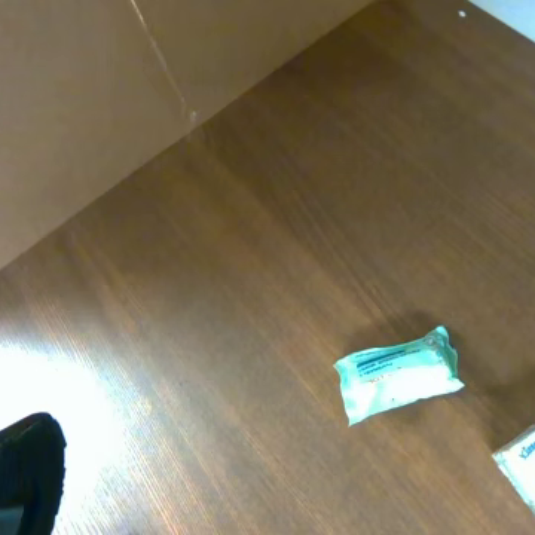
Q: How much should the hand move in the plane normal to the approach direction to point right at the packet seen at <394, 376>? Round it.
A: Move the gripper 6 cm right and 21 cm down.
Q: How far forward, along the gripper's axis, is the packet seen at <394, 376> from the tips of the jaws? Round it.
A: Approx. 28 cm.
